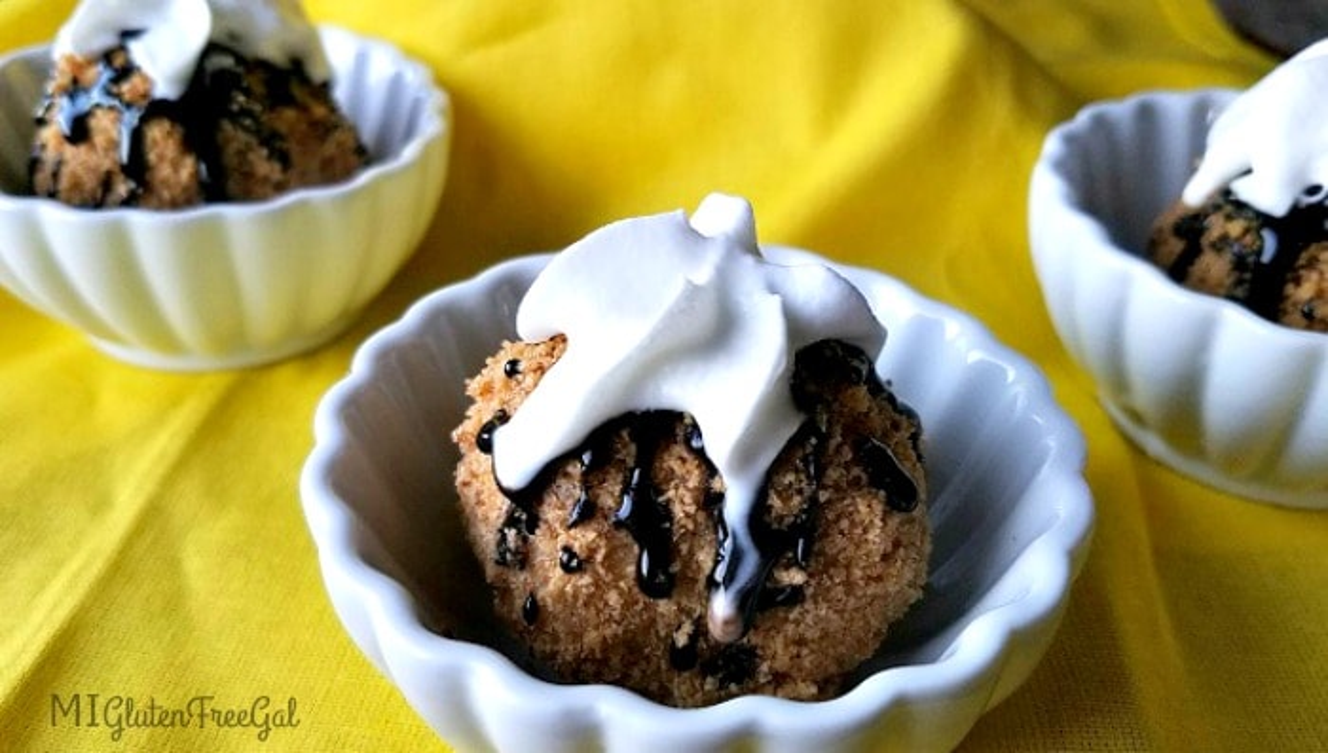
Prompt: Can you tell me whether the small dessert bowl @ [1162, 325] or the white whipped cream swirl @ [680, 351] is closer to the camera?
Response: white whipped cream swirl

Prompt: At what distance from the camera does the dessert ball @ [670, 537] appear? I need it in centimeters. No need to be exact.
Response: 26

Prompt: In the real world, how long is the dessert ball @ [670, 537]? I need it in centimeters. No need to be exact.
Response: 6

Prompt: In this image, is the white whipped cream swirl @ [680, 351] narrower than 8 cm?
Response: Yes.

